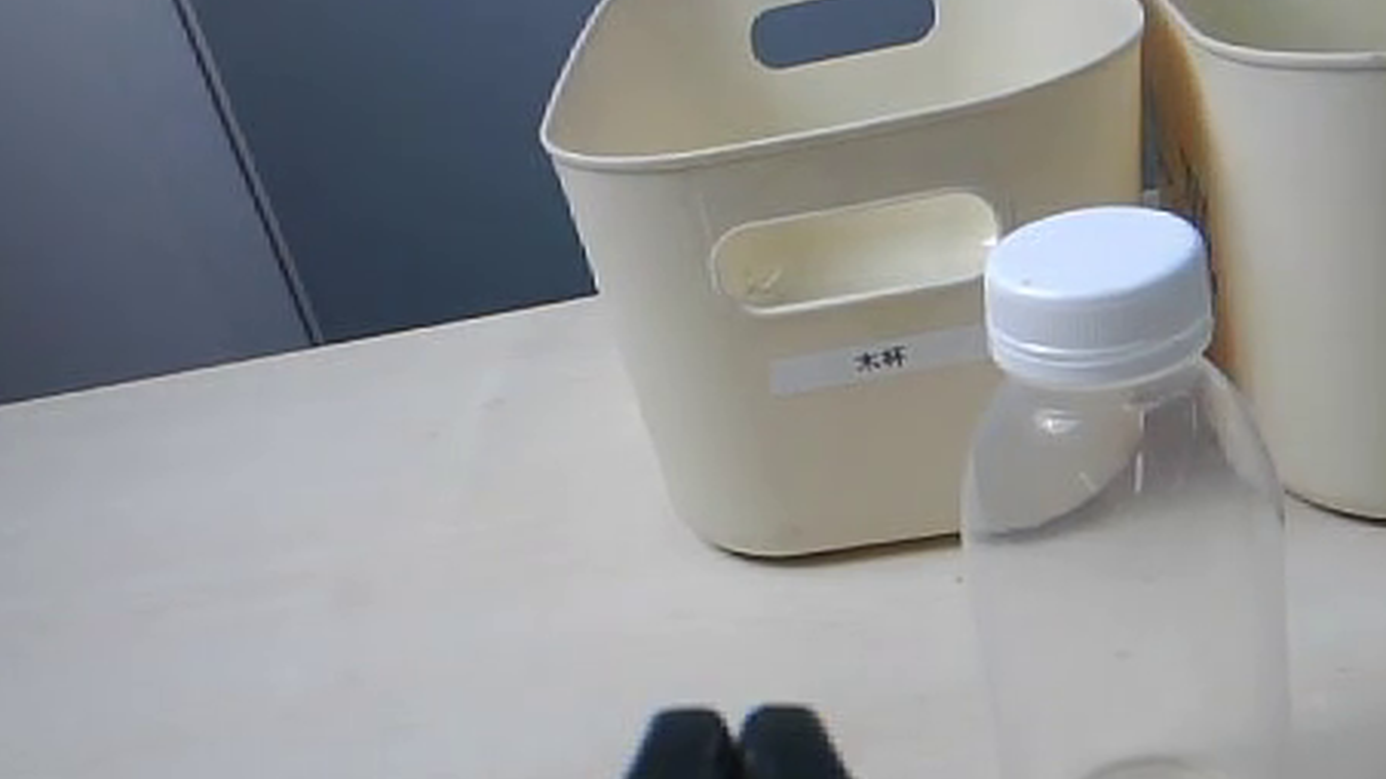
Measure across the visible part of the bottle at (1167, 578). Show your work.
Physical size ≈ 6.3 cm
Edge pixels: (969, 591), (1282, 572)
Size in the image = √((1282 - 969)² + (591 - 572)²) = 314 px
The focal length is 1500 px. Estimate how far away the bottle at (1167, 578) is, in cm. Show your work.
Distance from the camera = focal length · physical size / size in the image = 1500 · 6.3 / 314 = 30.1 cm
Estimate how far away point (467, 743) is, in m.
0.456
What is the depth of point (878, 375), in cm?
46.3
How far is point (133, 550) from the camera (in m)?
0.607
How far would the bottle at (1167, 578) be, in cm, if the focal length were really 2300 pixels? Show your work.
Distance from the camera = focal length · physical size / size in the image = 2300 · 6.3 / 314 = 46.1 cm
